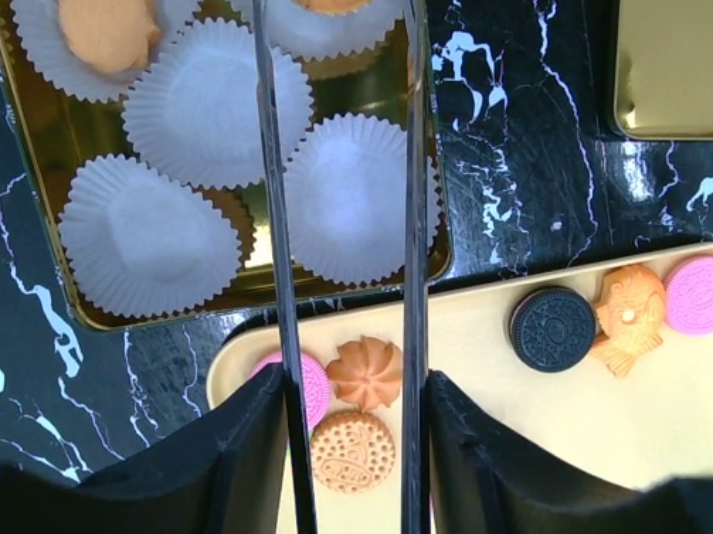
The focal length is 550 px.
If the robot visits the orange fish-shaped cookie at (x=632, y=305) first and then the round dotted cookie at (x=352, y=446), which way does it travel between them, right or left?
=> left
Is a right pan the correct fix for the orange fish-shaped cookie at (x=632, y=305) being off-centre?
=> yes
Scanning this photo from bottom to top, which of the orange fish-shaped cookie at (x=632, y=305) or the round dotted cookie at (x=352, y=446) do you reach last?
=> the orange fish-shaped cookie
